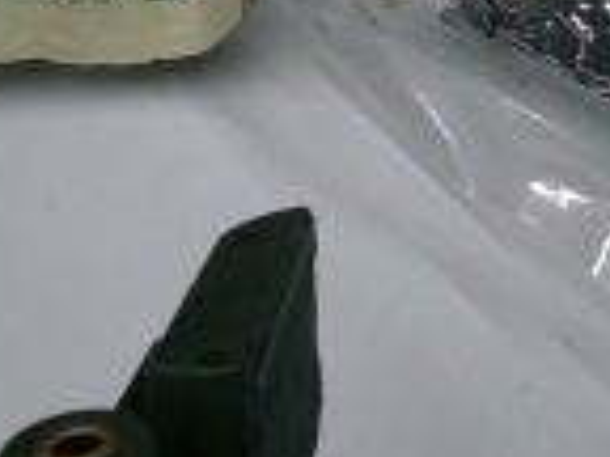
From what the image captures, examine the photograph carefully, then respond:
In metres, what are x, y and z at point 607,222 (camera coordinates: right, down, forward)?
(0.066, -0.001, 0.193)

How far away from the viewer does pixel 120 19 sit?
261 mm

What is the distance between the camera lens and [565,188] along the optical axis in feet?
0.66

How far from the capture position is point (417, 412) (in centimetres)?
17.2

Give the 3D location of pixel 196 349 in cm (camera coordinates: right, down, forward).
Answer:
(-0.8, 1.0, 7.6)

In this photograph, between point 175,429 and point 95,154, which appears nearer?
point 175,429

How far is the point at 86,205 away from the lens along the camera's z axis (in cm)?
22.2

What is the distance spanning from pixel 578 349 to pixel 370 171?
0.216ft

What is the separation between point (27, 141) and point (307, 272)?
0.16 metres

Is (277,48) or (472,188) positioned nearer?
(472,188)

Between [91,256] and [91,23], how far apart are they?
0.265 feet

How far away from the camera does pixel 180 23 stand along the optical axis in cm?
25.2

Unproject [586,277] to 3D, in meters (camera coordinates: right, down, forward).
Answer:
(0.058, 0.010, 0.185)

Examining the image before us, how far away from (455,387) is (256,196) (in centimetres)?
6.8

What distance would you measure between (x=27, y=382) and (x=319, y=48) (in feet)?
0.37

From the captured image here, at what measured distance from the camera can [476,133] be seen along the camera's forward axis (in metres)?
0.22

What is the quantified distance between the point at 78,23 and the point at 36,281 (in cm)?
8.5

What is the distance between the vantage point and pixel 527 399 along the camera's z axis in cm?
17.0

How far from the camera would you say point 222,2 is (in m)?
0.25

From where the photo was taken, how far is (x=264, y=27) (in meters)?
0.25

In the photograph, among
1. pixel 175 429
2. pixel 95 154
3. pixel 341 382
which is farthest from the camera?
pixel 95 154

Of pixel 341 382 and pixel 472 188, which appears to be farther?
pixel 472 188

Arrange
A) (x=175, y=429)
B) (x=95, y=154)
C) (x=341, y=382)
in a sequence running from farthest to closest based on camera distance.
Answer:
(x=95, y=154), (x=341, y=382), (x=175, y=429)
